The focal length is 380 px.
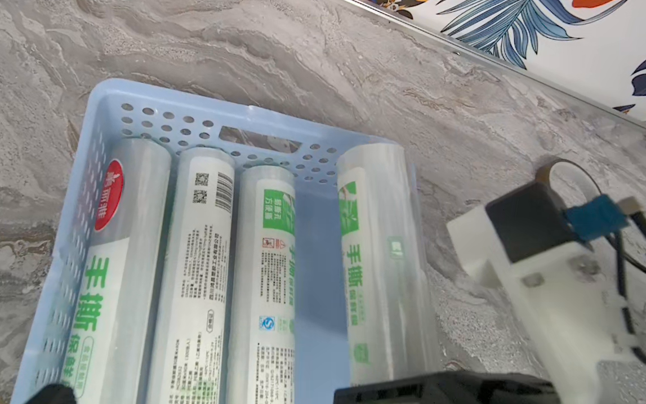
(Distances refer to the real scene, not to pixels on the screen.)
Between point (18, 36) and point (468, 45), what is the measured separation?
576 mm

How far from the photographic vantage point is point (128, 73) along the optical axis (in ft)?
1.073

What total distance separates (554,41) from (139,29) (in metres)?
0.578

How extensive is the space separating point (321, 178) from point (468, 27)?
0.390 meters

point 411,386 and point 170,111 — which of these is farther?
point 170,111

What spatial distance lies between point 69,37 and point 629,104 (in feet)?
2.722

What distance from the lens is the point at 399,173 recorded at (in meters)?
0.257

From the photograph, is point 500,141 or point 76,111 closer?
point 76,111

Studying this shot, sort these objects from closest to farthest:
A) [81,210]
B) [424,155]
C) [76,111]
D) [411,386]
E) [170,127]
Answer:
1. [411,386]
2. [81,210]
3. [170,127]
4. [76,111]
5. [424,155]

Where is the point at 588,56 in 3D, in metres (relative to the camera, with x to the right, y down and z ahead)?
(0.380, -0.203, 0.640)

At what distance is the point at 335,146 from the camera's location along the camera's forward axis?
31.0 centimetres

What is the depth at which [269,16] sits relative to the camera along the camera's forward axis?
0.432 metres

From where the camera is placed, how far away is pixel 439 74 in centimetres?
52.7

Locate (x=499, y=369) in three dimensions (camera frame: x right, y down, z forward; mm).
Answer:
(160, 147, 399)

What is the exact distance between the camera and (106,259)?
22.3 centimetres

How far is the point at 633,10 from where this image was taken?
22.63 inches

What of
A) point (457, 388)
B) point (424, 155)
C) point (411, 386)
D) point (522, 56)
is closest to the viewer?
point (457, 388)

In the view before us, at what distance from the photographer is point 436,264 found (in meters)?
0.411

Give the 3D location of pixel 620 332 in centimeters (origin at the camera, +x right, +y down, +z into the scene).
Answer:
(11.2, 4.7, 17.3)

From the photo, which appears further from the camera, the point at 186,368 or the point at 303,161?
the point at 303,161

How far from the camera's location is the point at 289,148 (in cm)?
30.7

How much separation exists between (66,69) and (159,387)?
26.7 centimetres

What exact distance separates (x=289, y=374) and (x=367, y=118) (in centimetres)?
27.9
